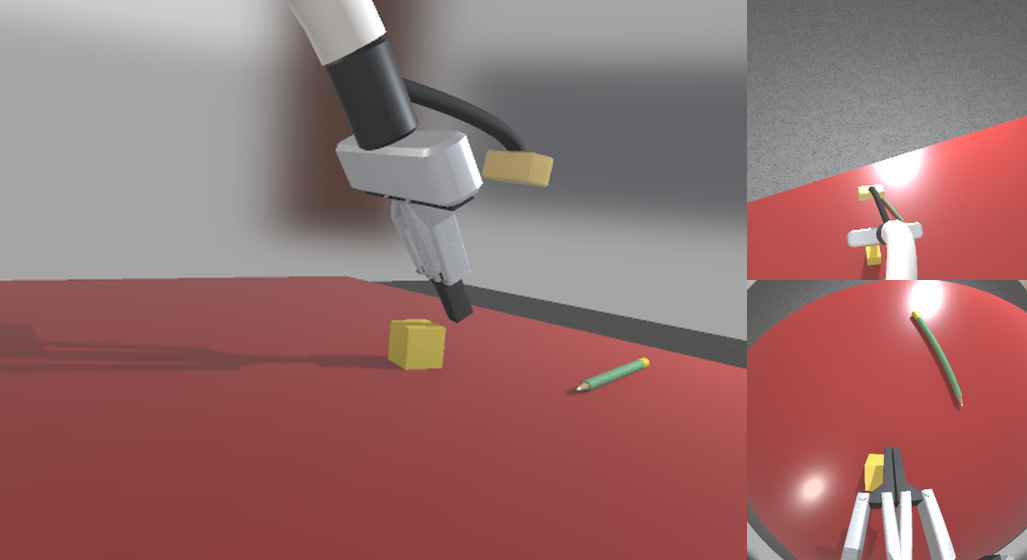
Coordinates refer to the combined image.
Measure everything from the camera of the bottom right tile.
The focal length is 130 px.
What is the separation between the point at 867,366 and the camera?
14.1 centimetres

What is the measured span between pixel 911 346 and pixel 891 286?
0.409ft

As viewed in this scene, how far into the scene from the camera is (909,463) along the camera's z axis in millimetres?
153

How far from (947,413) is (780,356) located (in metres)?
0.263

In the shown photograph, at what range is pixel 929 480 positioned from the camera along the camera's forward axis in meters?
0.156

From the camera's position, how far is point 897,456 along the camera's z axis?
0.097 m

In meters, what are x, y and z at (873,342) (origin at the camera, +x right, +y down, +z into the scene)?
(-0.015, -0.096, 0.138)

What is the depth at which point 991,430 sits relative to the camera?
0.488 ft

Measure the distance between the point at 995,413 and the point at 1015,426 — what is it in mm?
72

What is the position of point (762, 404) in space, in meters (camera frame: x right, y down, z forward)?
(-0.215, -0.026, 0.146)

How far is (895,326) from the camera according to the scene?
0.135 metres

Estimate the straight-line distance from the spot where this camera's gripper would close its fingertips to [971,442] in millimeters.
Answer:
122

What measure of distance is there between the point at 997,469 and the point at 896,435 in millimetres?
200

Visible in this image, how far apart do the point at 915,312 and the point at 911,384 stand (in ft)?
0.337

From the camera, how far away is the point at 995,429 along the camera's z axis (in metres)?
0.148

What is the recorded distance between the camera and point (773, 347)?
0.443 ft

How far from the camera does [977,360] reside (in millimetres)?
138

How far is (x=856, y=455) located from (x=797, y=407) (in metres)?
0.106

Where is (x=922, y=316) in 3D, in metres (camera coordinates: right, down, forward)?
(0.052, -0.144, 0.133)

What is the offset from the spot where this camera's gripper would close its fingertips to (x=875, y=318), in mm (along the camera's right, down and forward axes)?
(-17, -166, 24)
